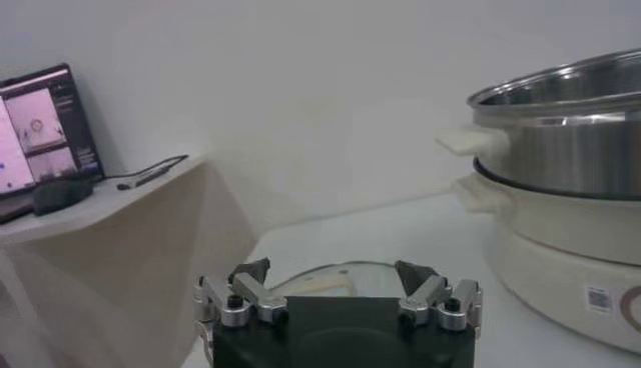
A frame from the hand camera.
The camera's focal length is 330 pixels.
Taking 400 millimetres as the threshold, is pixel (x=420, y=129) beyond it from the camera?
yes
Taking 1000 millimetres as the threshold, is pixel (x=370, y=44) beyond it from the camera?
no
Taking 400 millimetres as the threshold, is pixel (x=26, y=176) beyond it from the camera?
yes
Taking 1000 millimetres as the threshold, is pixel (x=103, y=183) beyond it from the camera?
no
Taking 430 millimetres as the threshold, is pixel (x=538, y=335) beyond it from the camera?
no
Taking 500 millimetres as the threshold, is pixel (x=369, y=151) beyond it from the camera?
yes
